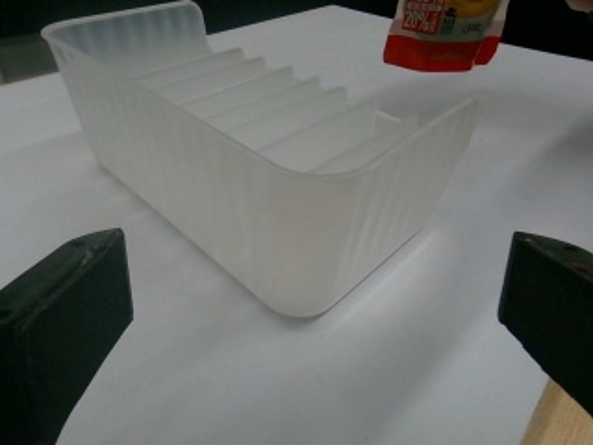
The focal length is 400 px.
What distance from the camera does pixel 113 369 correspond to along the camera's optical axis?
0.562ft

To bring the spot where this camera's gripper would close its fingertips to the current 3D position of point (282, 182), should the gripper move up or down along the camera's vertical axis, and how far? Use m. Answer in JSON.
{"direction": "up", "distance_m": 0.021}

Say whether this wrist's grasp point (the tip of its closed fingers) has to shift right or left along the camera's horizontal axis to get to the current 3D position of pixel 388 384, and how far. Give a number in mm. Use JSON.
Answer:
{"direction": "right", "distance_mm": 36}

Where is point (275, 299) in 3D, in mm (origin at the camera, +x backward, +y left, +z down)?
(-189, 10, 36)

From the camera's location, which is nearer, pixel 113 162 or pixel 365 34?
pixel 113 162

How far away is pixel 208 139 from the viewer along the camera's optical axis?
15.7 cm

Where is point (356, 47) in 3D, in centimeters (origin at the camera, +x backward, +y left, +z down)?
(-52.7, -7.8, -22.8)

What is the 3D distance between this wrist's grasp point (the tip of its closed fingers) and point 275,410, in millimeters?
86

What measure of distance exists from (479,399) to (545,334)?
0.12 m

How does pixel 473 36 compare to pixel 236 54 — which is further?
pixel 236 54

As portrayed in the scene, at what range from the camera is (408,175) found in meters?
0.17

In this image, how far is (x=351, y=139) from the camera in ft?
0.84

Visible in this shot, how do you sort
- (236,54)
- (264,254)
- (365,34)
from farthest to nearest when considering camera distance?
(365,34)
(236,54)
(264,254)

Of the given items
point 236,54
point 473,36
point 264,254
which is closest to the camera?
point 264,254

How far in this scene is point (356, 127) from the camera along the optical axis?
0.827 ft

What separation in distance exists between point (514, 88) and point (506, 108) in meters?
0.06

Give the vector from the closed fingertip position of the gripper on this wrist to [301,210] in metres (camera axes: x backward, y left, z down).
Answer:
(-0.030, 0.002, -0.012)

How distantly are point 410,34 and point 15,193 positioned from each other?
0.28 metres

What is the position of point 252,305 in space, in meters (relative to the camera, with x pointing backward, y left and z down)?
(-0.202, 0.022, 0.042)

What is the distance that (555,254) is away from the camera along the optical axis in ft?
0.23

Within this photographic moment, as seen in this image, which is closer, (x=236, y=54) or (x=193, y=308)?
(x=193, y=308)

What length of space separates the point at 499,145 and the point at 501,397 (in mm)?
237

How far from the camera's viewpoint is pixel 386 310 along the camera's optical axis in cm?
20.6

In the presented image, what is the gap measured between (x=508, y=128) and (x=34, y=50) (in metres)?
1.57

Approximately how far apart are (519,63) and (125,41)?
471 millimetres

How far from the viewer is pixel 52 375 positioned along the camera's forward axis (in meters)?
0.06

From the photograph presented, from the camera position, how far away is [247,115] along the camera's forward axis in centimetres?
25.4
